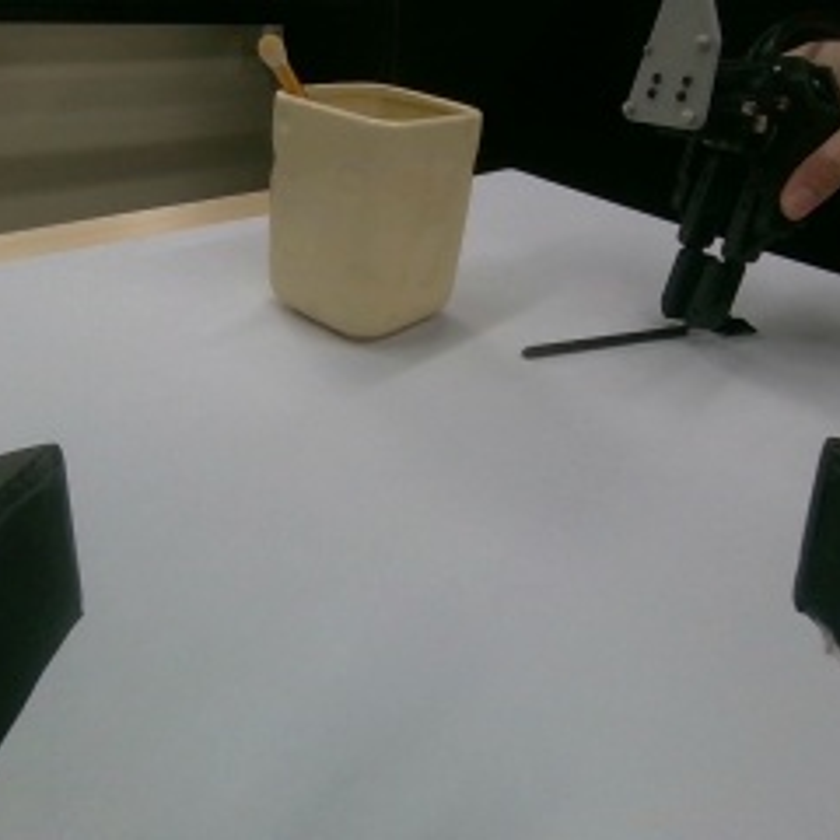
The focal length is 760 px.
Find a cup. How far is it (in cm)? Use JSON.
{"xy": [372, 211], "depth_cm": 34.7}
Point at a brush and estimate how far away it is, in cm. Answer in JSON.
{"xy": [610, 344], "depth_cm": 41.6}
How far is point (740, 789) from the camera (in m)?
0.20
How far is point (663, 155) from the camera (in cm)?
98.5
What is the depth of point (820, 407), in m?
0.38
